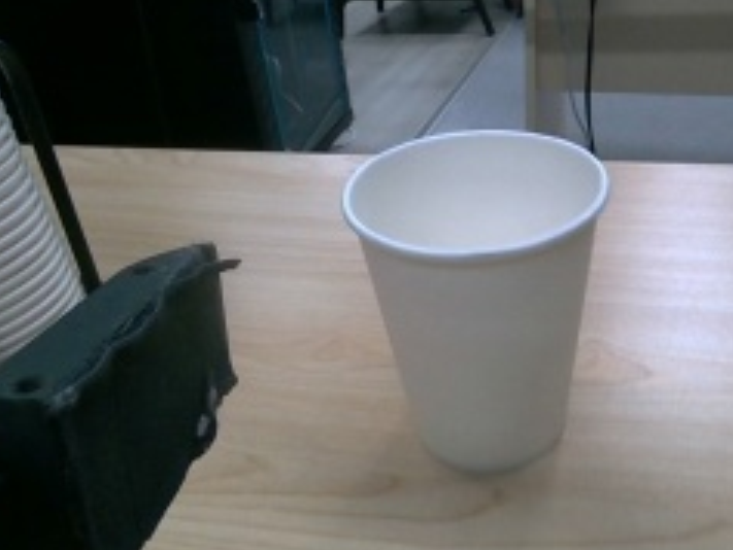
Work out how far the cup at (x=484, y=288) is from the camera's viewpoint. -> Roughly 165 mm from the viewpoint.
Compare the point at (x=372, y=190) with the point at (x=323, y=134): which one is closer to the camera? -> The nearer one is the point at (x=372, y=190).
Which of the point at (x=282, y=205) or the point at (x=326, y=88) is the shorter distance from the camera? -> The point at (x=282, y=205) is nearer the lens.
From where this photo was taken, how far away is the point at (x=570, y=545)? -> Around 190 mm.
